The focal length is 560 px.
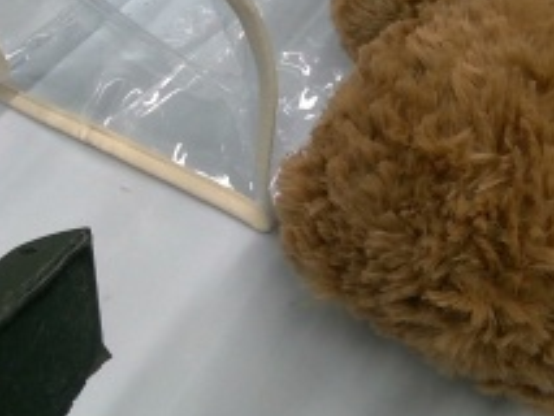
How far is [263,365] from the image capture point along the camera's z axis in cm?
22.3

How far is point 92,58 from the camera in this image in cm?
33.3

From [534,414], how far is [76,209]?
0.22 metres

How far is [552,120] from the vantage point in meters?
0.13

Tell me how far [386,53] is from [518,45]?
0.130ft

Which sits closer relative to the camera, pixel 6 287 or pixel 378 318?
pixel 6 287

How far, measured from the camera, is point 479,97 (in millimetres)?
139

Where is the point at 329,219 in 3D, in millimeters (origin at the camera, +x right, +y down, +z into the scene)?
(16, 4, 173)

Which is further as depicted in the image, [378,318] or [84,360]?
[378,318]

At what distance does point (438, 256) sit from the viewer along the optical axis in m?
0.14

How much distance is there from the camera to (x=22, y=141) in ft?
0.99

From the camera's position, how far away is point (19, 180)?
0.945ft

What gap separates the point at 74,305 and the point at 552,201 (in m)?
0.10

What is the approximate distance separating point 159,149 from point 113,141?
2.5 cm

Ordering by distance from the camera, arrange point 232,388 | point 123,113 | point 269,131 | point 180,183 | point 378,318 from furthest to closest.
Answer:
point 123,113
point 180,183
point 269,131
point 232,388
point 378,318

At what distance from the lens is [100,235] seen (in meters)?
0.27

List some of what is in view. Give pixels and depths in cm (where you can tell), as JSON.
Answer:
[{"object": "bear", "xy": [534, 149], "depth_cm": 12.7}, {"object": "clear bag", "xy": [133, 71]}]

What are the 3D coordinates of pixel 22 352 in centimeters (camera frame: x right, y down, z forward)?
(-3.2, 1.8, 7.2)
